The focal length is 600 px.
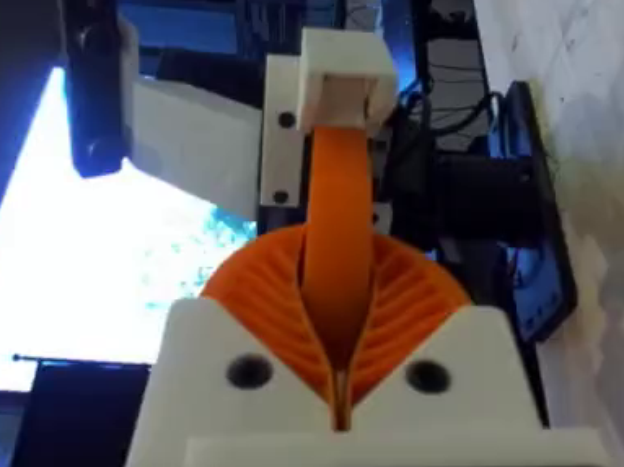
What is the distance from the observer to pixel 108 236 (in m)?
2.681

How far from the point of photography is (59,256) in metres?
2.601

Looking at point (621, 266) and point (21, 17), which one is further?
point (21, 17)

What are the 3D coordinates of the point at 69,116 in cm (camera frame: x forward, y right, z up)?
(33.2, -13.5, 6.6)

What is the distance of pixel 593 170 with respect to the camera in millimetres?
348

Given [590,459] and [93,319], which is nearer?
[590,459]

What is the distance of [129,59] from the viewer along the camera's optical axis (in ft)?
1.063

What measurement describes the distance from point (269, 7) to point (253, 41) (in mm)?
175

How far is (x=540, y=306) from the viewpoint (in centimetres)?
39.1

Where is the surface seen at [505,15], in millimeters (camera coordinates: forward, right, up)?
(521, 173, 195)

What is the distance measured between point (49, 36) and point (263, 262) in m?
3.529

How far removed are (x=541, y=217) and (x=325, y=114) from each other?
227mm

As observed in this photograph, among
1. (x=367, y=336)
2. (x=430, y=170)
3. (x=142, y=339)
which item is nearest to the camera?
(x=367, y=336)

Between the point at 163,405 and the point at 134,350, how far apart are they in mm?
2484

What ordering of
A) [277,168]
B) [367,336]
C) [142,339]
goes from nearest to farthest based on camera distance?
[367,336] < [277,168] < [142,339]

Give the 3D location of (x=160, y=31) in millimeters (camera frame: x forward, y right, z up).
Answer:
(3347, -859, 1149)

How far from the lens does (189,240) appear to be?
274.0cm

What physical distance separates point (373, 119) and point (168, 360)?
139 millimetres

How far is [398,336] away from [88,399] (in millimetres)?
2053

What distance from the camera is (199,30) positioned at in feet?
11.156

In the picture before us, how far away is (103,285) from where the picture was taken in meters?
2.564

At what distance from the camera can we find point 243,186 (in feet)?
1.007

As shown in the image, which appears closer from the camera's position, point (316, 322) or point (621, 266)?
point (316, 322)
